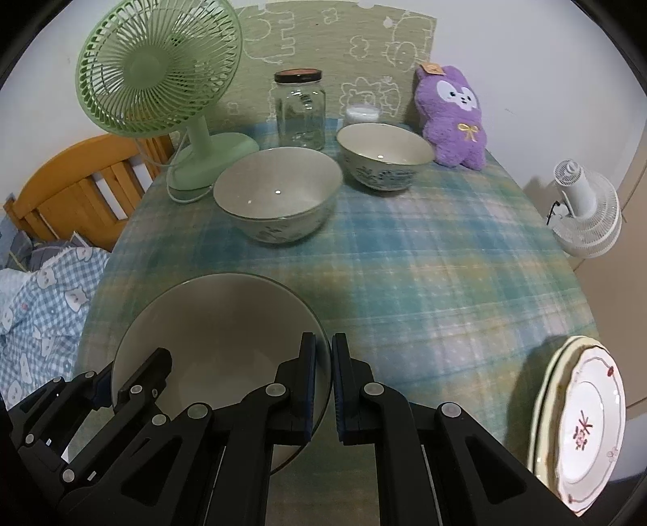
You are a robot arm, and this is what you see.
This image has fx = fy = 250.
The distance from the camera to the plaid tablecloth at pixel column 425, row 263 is 10 inches.
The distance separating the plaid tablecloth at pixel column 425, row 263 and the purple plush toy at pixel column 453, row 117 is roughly 11 inches.
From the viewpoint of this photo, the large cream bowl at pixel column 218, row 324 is 6 inches away.
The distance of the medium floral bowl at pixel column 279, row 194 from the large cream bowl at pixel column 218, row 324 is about 7 inches.
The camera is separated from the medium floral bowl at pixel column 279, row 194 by 10 inches.
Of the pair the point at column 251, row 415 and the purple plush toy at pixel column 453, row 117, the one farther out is the purple plush toy at pixel column 453, row 117.
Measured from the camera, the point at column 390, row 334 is 8 inches away.
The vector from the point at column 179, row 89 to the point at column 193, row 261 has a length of 8 inches.
